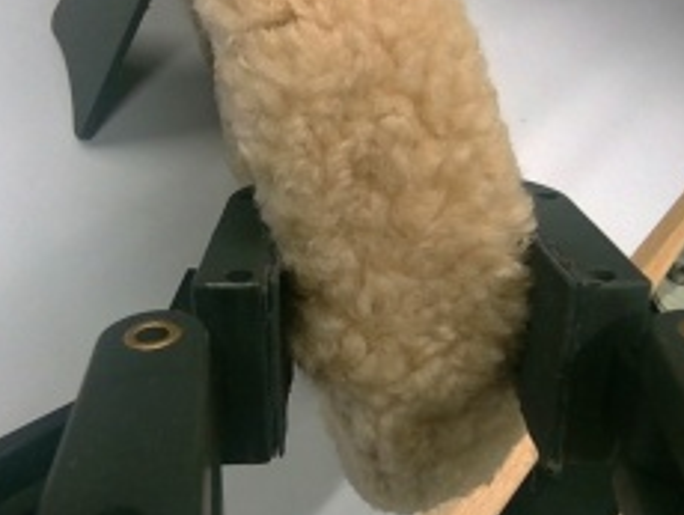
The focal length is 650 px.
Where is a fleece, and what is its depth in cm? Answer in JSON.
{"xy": [376, 186], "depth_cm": 8.9}
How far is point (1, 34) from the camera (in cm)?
20.4
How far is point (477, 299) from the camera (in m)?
0.09
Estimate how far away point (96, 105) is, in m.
0.19
